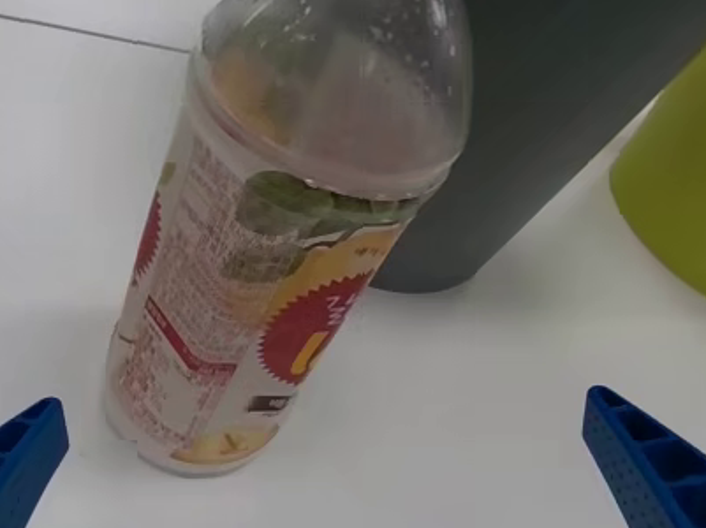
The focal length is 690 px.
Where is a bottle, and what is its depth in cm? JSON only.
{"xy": [307, 122], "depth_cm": 13.9}
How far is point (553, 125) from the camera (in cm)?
25.6
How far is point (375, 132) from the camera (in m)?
0.141
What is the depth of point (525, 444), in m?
0.297
